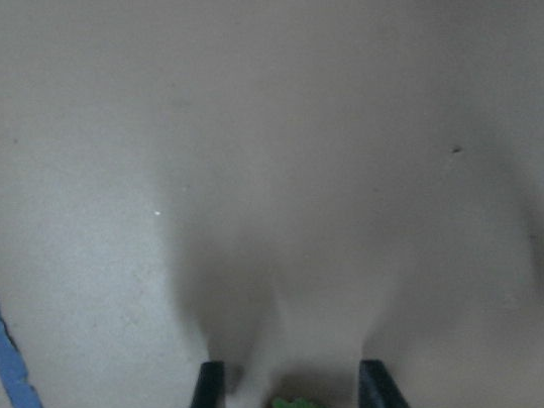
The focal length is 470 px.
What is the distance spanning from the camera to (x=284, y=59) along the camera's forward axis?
13.1cm

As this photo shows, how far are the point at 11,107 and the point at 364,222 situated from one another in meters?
0.107

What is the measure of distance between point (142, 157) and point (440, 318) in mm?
106

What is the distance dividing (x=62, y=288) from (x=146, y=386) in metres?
0.043

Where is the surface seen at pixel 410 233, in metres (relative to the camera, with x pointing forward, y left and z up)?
(0.144, -0.042, -0.009)

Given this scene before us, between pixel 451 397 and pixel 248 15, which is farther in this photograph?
pixel 451 397

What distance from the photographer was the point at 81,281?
143mm

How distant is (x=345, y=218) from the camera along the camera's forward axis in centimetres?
14.2

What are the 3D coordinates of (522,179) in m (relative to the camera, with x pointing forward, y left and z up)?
(0.142, -0.074, 0.007)

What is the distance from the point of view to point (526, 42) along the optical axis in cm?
13.3

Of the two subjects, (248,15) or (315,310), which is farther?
(315,310)

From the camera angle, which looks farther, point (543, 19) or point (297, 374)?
point (297, 374)

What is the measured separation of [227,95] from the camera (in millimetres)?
133

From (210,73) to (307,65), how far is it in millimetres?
27

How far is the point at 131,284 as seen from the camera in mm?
144

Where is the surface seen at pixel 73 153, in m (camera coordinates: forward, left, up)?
(0.134, 0.057, 0.015)

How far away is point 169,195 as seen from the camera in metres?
0.138

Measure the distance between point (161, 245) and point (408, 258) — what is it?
2.99 inches

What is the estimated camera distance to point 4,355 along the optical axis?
146 mm

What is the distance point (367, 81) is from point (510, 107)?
42 mm

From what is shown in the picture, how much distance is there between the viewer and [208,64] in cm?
13.1
